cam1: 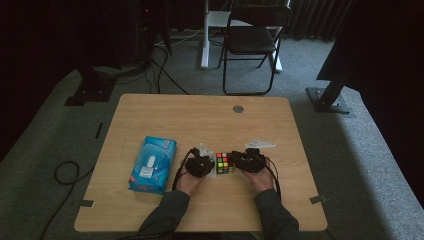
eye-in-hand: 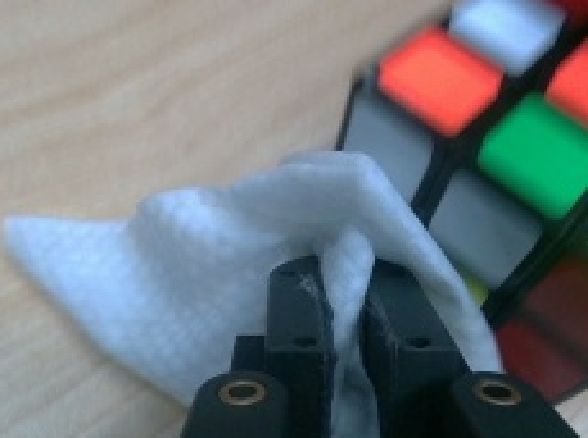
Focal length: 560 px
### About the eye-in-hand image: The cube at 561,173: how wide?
1.5 centimetres

